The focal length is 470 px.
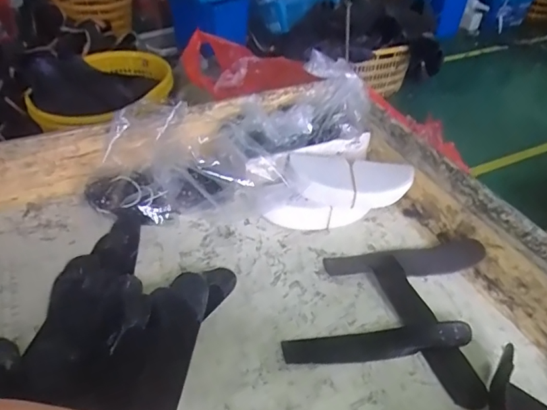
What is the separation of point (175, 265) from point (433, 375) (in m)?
0.282

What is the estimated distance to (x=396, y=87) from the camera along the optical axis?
2357mm

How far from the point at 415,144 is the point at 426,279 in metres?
0.165

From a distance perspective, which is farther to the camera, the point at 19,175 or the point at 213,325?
the point at 19,175

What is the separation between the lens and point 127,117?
1.833ft

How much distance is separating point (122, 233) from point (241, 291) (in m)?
0.165

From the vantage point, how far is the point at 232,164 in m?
0.598

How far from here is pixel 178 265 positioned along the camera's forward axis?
521mm

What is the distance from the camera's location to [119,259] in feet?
1.700

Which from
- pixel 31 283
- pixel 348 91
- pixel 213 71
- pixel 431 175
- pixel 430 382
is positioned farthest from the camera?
pixel 213 71

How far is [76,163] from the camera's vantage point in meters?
0.607

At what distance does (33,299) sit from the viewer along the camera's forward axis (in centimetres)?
48.0

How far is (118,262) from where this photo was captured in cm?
51.5

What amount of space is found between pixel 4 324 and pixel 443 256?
1.501 ft

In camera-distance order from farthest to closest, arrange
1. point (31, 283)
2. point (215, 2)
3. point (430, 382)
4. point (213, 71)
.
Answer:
1. point (215, 2)
2. point (213, 71)
3. point (31, 283)
4. point (430, 382)

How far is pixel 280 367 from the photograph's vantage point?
16.80 inches

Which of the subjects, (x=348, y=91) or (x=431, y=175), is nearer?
(x=431, y=175)

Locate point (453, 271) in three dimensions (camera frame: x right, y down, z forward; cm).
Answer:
(19.6, 7.2, 51.5)

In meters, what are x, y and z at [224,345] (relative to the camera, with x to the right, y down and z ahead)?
(-0.046, 0.131, 0.441)

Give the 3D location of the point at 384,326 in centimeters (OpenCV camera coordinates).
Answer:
(10.8, 11.8, 46.1)

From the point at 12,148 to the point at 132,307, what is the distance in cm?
26.6

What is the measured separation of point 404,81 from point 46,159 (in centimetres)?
204.3

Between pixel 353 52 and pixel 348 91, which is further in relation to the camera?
pixel 353 52
